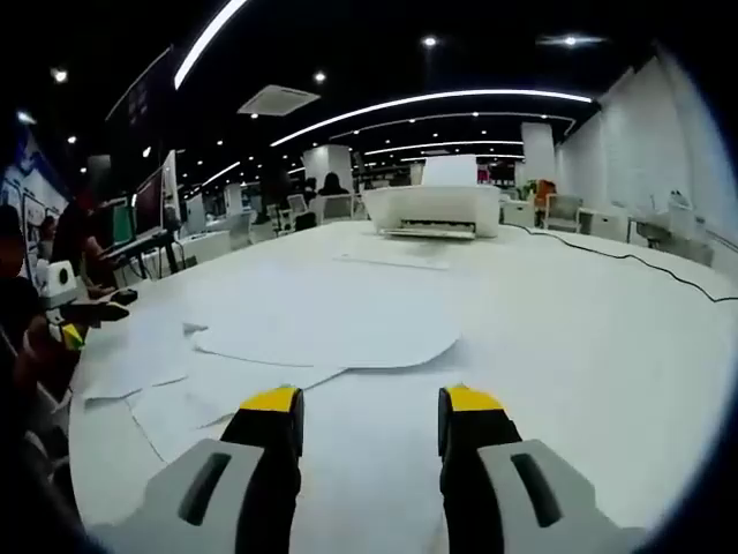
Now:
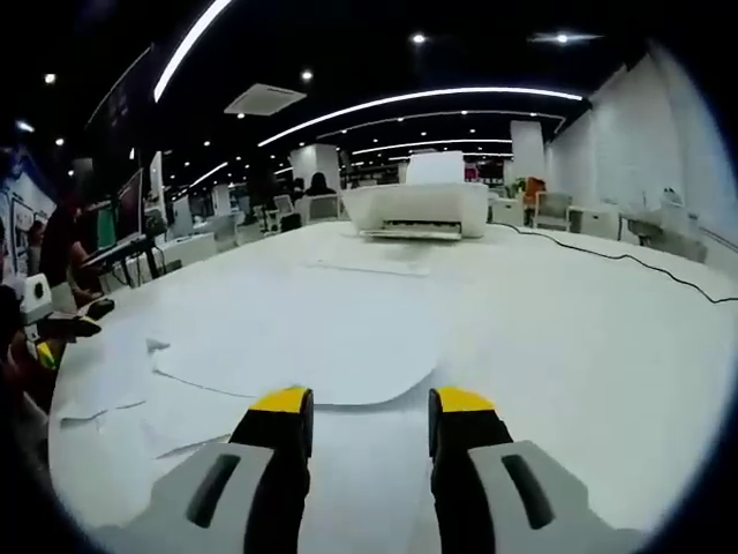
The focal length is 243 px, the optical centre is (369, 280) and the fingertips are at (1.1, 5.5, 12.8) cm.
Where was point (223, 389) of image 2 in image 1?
[271, 361]
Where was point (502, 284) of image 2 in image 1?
[513, 278]
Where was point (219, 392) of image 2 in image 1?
[268, 364]
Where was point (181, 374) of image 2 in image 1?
[224, 350]
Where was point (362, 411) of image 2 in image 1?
[382, 376]
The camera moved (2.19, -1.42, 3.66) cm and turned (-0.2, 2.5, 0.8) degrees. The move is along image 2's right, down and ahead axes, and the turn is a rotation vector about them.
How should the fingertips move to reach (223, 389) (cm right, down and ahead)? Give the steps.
In image 1: (271, 361)
Lens distortion: too large to triangulate
Estimated depth ≈ 15.9 cm
Right of the camera ≈ -12.1 cm
Down from the camera ≈ 9.0 cm
From the fingertips = (right, down, depth) − fingertips = (-12.1, 9.0, 15.9) − (1.1, 5.5, 12.8) = (-13.2, 3.5, 3.1) cm
Would the fingertips close on that exact spot? no
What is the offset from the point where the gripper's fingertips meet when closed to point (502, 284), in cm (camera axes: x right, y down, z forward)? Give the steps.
In image 1: (513, 278)
Lens distortion: too large to triangulate
Estimated depth ≈ 30.7 cm
Right of the camera ≈ 18.7 cm
Down from the camera ≈ 0.5 cm
From the fingertips = (right, down, depth) − fingertips = (18.7, 0.5, 30.7) − (1.1, 5.5, 12.8) = (17.6, -5.0, 17.9) cm
Would the fingertips close on that exact spot? no
